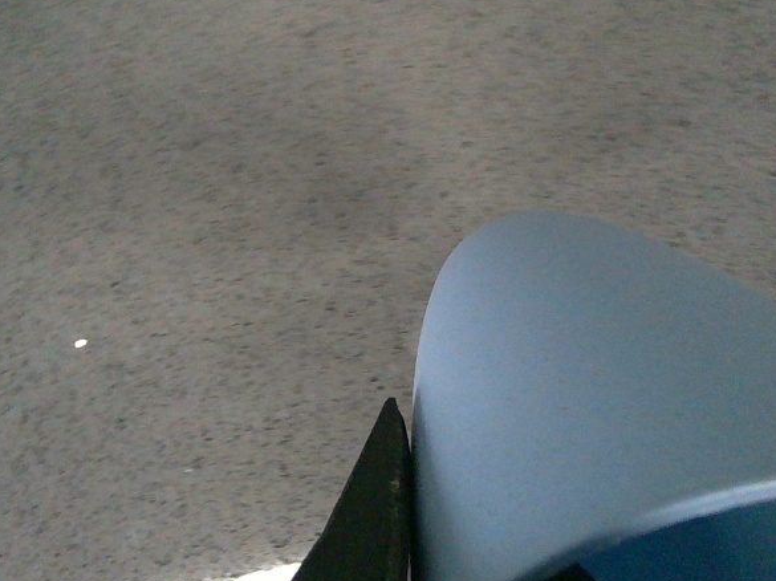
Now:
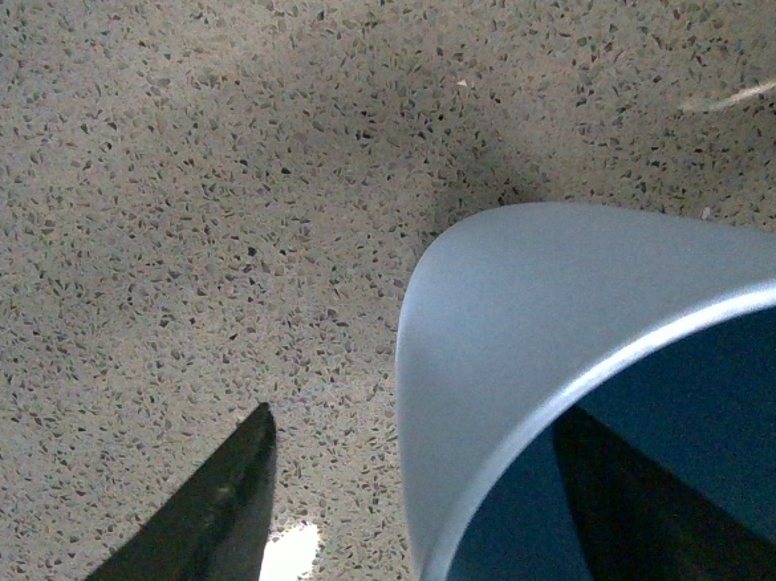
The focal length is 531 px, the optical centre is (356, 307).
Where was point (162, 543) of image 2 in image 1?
on the gripper
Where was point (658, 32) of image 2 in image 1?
out of view
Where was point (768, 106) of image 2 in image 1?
out of view
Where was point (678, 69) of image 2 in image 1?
out of view
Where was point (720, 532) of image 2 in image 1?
on the gripper
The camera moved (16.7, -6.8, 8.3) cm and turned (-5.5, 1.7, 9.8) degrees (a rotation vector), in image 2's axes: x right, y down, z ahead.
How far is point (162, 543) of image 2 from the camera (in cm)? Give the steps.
In image 1: it moves with the camera, so can't triangulate
Depth by eye ≈ 6.4 cm
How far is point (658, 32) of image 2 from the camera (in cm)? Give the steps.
In image 1: out of view, so can't triangulate
Depth by eye ≈ 14.8 cm
